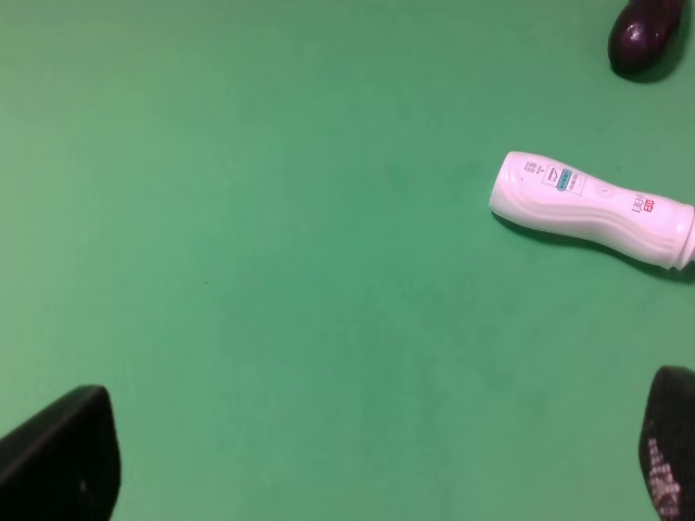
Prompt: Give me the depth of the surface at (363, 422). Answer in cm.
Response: 32.2

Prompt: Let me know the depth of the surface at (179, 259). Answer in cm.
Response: 37.0

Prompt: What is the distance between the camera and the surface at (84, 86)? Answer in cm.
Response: 42.4

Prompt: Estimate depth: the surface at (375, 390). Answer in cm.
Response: 33.2

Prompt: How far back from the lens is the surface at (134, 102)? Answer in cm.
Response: 42.1

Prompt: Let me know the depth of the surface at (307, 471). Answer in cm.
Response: 30.7

